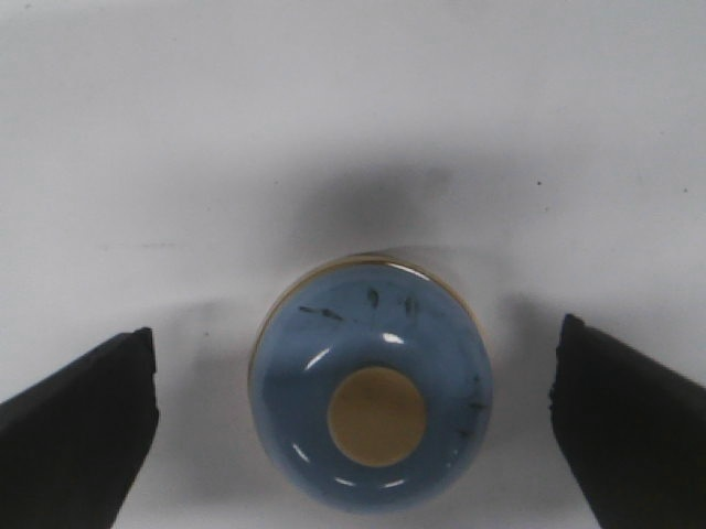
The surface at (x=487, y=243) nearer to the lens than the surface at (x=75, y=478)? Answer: no
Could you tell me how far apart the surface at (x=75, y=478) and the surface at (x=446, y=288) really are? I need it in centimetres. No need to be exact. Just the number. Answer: 11
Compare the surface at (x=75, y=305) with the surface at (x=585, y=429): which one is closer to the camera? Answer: surface at (x=585, y=429)
